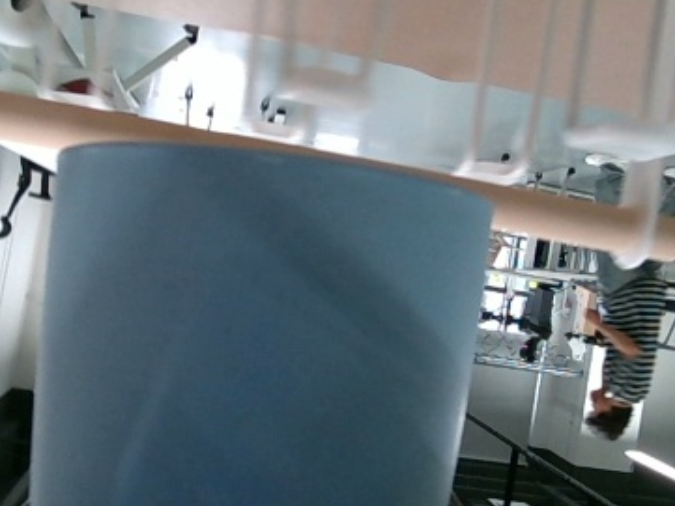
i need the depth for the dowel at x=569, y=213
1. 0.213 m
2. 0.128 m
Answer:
1
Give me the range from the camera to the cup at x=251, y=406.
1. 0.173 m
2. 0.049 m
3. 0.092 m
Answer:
3
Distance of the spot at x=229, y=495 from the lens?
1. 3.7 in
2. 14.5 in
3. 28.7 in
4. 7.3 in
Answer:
1
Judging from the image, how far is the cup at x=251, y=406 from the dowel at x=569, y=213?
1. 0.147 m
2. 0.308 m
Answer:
1
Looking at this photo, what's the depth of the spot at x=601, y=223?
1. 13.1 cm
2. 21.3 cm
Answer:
2
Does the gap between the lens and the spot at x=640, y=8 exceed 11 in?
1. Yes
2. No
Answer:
1
